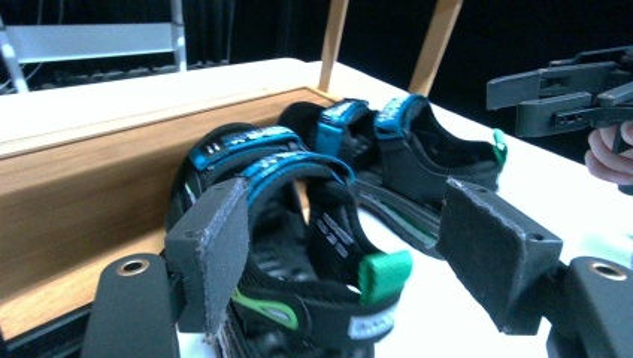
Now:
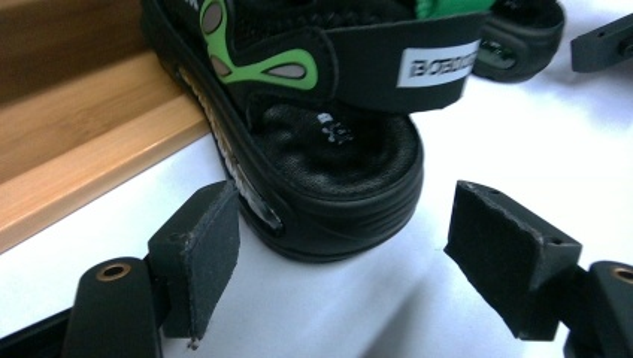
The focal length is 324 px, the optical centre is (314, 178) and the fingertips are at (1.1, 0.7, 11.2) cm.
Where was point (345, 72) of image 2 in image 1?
[315, 326]
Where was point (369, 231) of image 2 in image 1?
out of view
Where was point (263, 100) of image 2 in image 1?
[259, 322]
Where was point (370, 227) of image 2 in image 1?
out of view
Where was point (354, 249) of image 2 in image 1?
out of view
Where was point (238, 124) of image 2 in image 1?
[237, 329]
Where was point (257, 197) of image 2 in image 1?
out of view
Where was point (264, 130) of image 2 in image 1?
[256, 335]
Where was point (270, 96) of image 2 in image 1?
[264, 322]
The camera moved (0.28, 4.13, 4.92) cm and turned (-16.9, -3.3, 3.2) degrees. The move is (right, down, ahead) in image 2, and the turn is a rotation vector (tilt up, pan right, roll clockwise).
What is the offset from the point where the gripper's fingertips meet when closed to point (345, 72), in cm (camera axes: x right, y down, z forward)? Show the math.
Same point in image 1: (315, 326)
Lens distortion: small
Without the rotation = (315, 326) rotated by (16.9, 3.3, -3.2) degrees = (338, 221)
Disparity in y = 221 − 72 = 149 px
Pixels from centre = 221 − 178 = 43 px
Depth = (focal length × move down − pixels from centre × move ahead) ÷ disparity = (324 × 4.13 − 43 × 4.92) ÷ 149 = (1338.12 − 211.56) ÷ 149 = 1126.56 ÷ 149 = 7.6 cm
Right of the camera = (x − centre x) × depth ÷ focal length = (345 − 314) × 7.6 ÷ 324 = 0.7 cm
Down from the camera = (y − centre y) × depth ÷ focal length = (72 − 178) × 7.6 ÷ 324 = -2.5 cm
Offset = (right, down, depth) − fingertips = (0.7, -2.5, 7.6) − (1.1, 0.7, 11.2) = (-0.4, -3.2, -3.6) cm
Would closing now pinch that exact spot? no
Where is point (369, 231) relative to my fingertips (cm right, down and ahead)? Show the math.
Same point in image 1: out of view, so can't triangulate
Estimated depth ≈ 10.6 cm
Right of the camera = (x − centre x) × depth ÷ focal length = (369 − 314) × 10.6 ÷ 324 = 1.8 cm
Down from the camera = (y − centre y) × depth ÷ focal length = (231 − 178) × 10.6 ÷ 324 = 1.7 cm
Offset = (right, down, depth) − fingertips = (1.8, 1.7, 10.6) − (1.1, 0.7, 11.2) = (0.7, 1.0, -0.6) cm
Would closing now pinch that exact spot? yes
